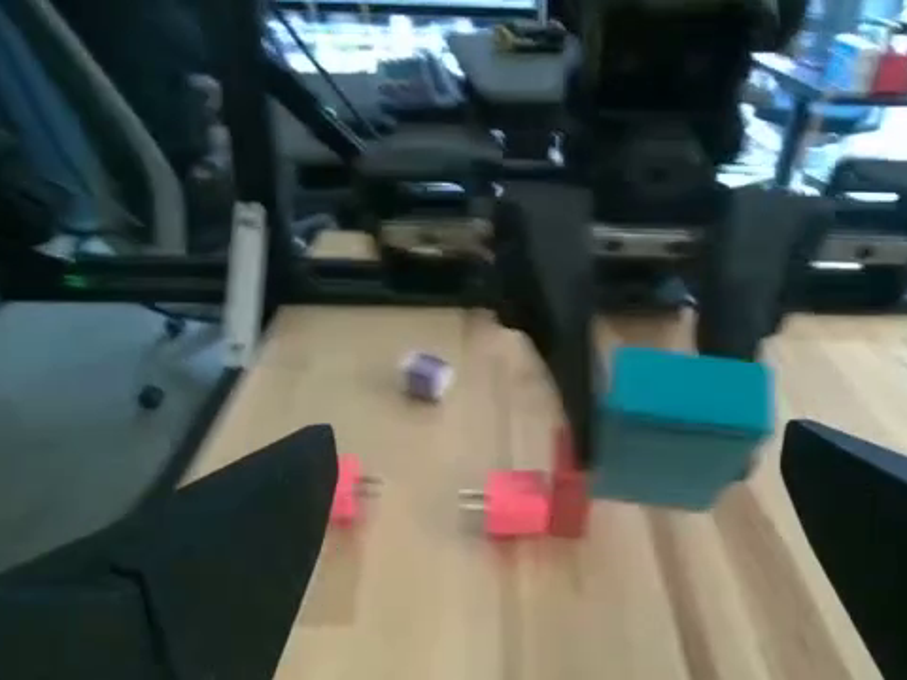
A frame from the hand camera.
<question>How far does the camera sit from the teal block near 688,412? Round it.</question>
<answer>12 cm</answer>
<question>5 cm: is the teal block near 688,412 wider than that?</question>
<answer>no</answer>
